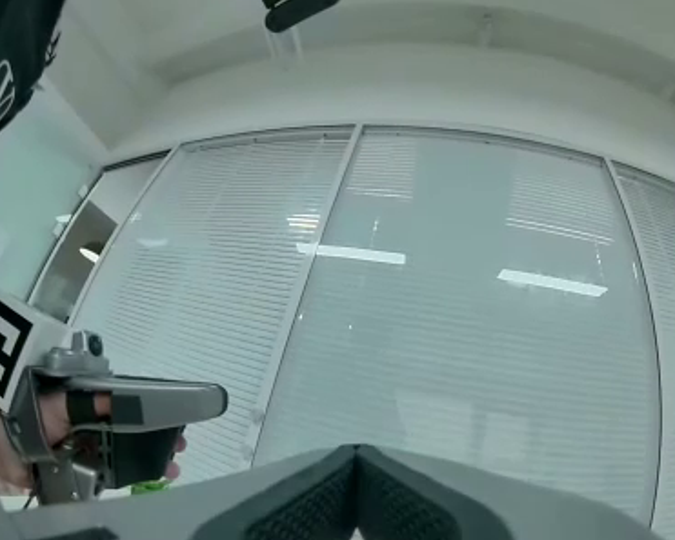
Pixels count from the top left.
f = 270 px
**Could you check if the spot at pixel (262, 182) is closer to the camera than 2700 mm?**
Yes

**From where this photo was taken, how far away is the spot at pixel (231, 333)? A rough figure will do.**
Roughly 805 mm

**In this image, which is closer: the spot at pixel (426, 290) or the spot at pixel (473, 70)?**
The spot at pixel (426, 290)

**Depth ordering question: the spot at pixel (228, 90) in front of the spot at pixel (408, 137) relative to the camera?**
No

**Looking at this photo, what's the depth of the spot at pixel (468, 150)? A rough figure will do.**
Roughly 1080 mm

**How far does the spot at pixel (228, 90) sit from the spot at pixel (408, 137)? A rough figure will do.**
Roughly 1628 mm

